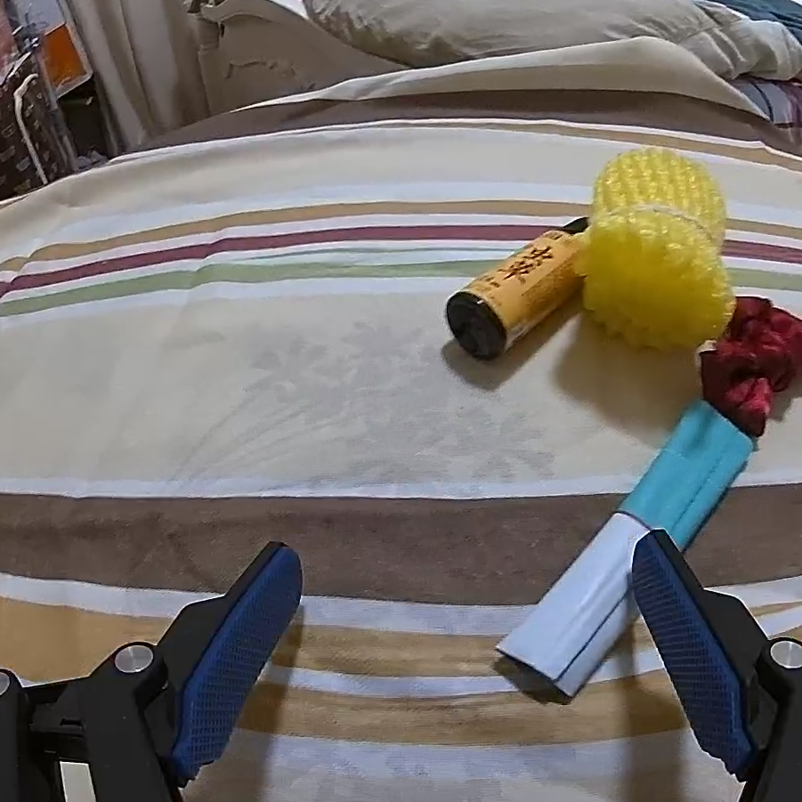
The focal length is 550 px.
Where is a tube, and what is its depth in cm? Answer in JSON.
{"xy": [520, 293], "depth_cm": 16.2}
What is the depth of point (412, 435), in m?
0.15
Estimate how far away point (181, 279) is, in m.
0.20
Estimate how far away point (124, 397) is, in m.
0.16
